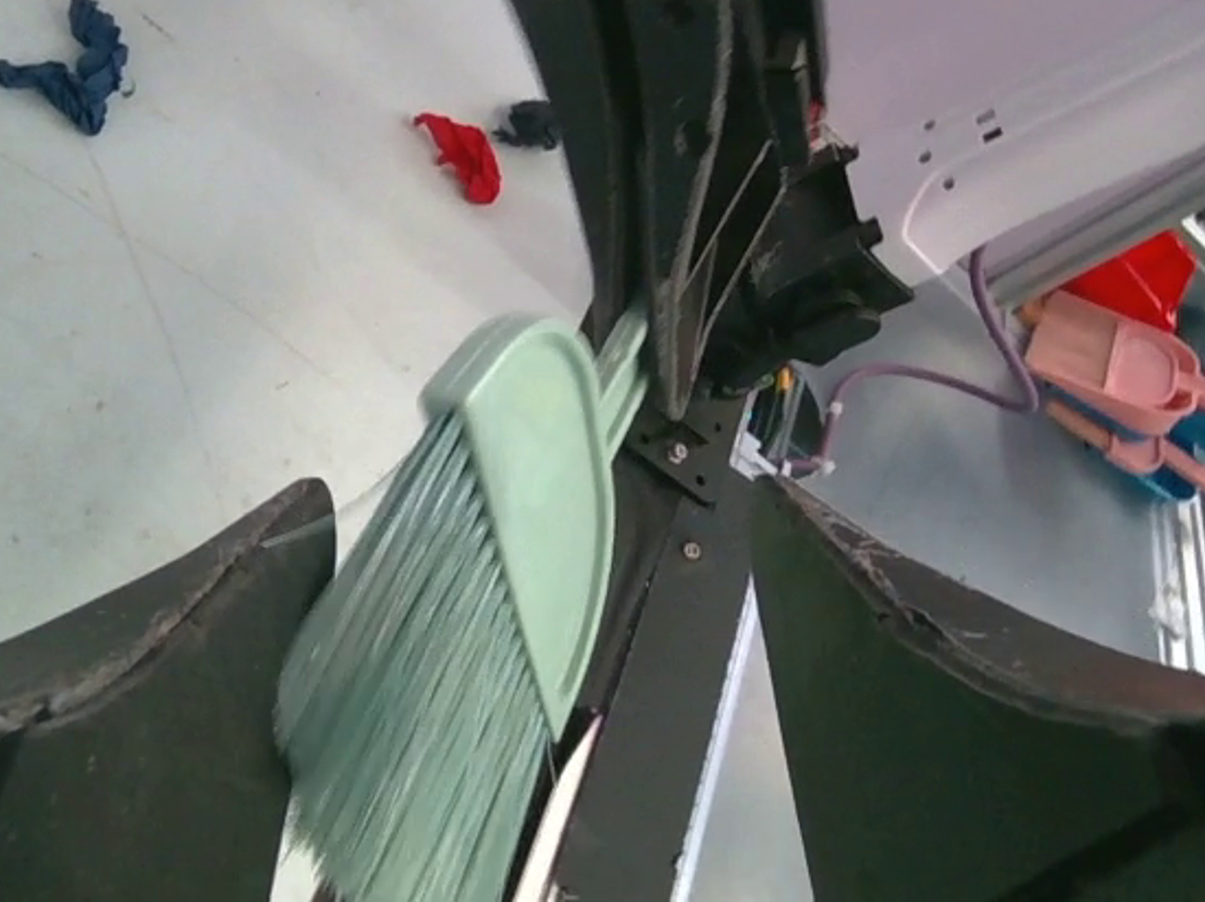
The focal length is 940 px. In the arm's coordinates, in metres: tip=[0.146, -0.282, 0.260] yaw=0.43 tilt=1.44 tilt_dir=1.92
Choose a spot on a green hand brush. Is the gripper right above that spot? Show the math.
Green hand brush: pixel (441, 651)
Spot straight below the gripper: (482, 533)
Gap right in the image ≈ -0.005 m
Gap up in the image ≈ -0.021 m
Image right, in the arm's axes = (cos(yaw), sin(yaw)) = (cos(0.43), sin(0.43)) = (0.909, 0.417)
Image up, in the arm's axes = (-sin(yaw), cos(yaw)) = (-0.417, 0.909)
Move = gap right · image right + gap up · image up = -0.005 · (0.909, 0.417) + (-0.021) · (-0.417, 0.909) = (0.004, -0.021) m
Goal = tip + move = (0.146, -0.282) + (0.004, -0.021) = (0.150, -0.303) m
Distance to move = √(0.004² + (-0.021)²) = 0.021 m
Lined up (within 0.02 m)? 0.021 ≥ 0.02, so no
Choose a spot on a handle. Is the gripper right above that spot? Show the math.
Handle: pixel (621, 371)
Spot straight below the gripper: (482, 533)
Gap right in the image ≈ 0.050 m
Gap up in the image ≈ 0.062 m
Image right, in the arm's axes = (cos(yaw), sin(yaw)) = (cos(0.43), sin(0.43)) = (0.909, 0.417)
Image up, in the arm's axes = (-sin(yaw), cos(yaw)) = (-0.417, 0.909)
Move = gap right · image right + gap up · image up = 0.050 · (0.909, 0.417) + 0.062 · (-0.417, 0.909) = (0.020, 0.077) m
Goal = tip + move = (0.146, -0.282) + (0.020, 0.077) = (0.166, -0.205) m
Distance to move = √(0.020² + 0.077²) = 0.080 m
Lined up (within 0.02 m)? 0.080 ≥ 0.02, so no
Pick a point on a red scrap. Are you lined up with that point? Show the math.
Red scrap: pixel (467, 156)
Spot straight below the gripper: (482, 533)
Gap right in the image ≈ 0.090 m
Gap up in the image ≈ 0.312 m
Image right, in the arm's axes = (cos(yaw), sin(yaw)) = (cos(0.43), sin(0.43)) = (0.909, 0.417)
Image up, in the arm's axes = (-sin(yaw), cos(yaw)) = (-0.417, 0.909)
Move = gap right · image right + gap up · image up = 0.090 · (0.909, 0.417) + 0.312 · (-0.417, 0.909) = (-0.048, 0.321) m
Goal = tip + move = (0.146, -0.282) + (-0.048, 0.321) = (0.098, 0.039) m
Distance to move = √((-0.048)² + 0.321²) = 0.325 m
Lined up (within 0.02 m)? 0.325 ≥ 0.02, so no
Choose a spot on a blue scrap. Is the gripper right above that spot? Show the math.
Blue scrap: pixel (79, 90)
Spot straight below the gripper: (482, 533)
Gap right in the image ≈ -0.098 m
Gap up in the image ≈ 0.259 m
Image right, in the arm's axes = (cos(yaw), sin(yaw)) = (cos(0.43), sin(0.43)) = (0.909, 0.417)
Image up, in the arm's axes = (-sin(yaw), cos(yaw)) = (-0.417, 0.909)
Move = gap right · image right + gap up · image up = -0.098 · (0.909, 0.417) + 0.259 · (-0.417, 0.909) = (-0.197, 0.195) m
Goal = tip + move = (0.146, -0.282) + (-0.197, 0.195) = (-0.051, -0.087) m
Distance to move = √((-0.197)² + 0.195²) = 0.277 m
Lined up (within 0.02 m)? 0.277 ≥ 0.02, so no
